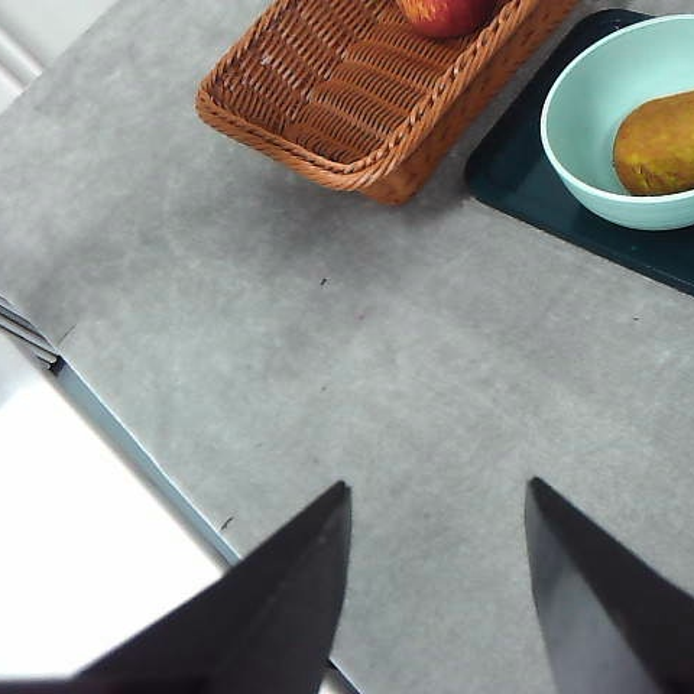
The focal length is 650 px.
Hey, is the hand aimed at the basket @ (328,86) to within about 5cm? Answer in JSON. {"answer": false}
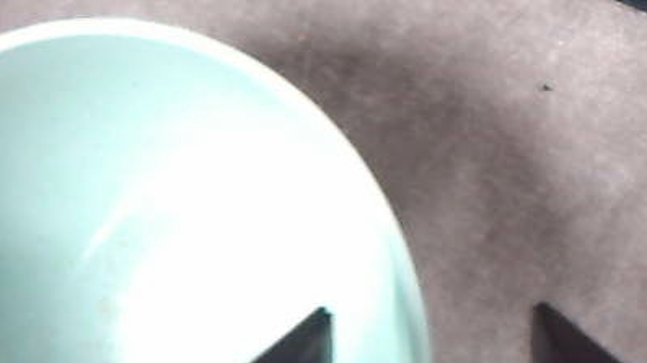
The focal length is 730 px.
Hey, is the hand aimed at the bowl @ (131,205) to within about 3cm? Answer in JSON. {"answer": false}
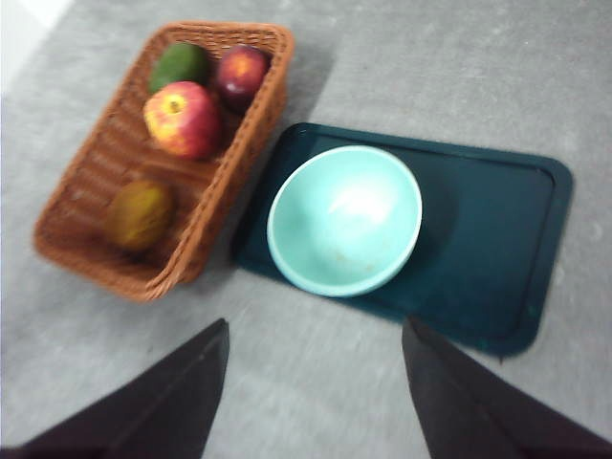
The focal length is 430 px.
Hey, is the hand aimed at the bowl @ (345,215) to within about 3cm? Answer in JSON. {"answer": false}
